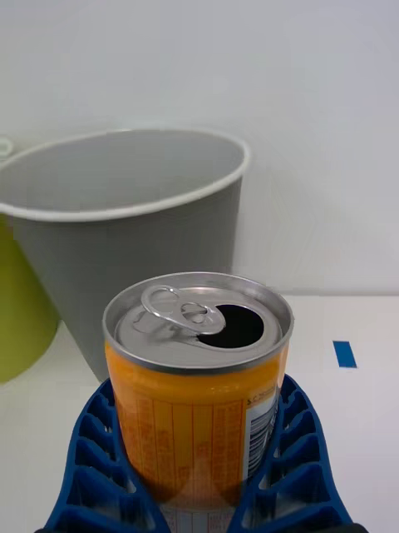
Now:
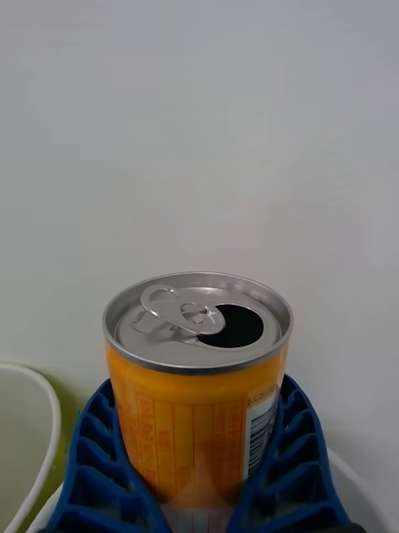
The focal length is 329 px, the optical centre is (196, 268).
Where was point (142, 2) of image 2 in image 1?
out of view
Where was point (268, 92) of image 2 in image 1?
out of view
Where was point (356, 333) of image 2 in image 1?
[209, 42]
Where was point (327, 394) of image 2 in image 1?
[199, 99]
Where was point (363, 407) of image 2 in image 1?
[221, 106]
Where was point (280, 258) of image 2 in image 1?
out of view
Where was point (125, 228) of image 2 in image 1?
out of view
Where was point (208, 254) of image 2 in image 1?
out of view
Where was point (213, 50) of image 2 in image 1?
out of view
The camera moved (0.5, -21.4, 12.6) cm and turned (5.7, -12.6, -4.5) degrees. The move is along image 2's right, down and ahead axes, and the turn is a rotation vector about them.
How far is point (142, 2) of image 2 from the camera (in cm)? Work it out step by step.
In image 1: out of view, so can't triangulate
Estimated depth ≈ 14.5 cm
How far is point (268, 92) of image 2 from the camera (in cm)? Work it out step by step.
In image 1: out of view, so can't triangulate
Estimated depth ≈ 14.8 cm
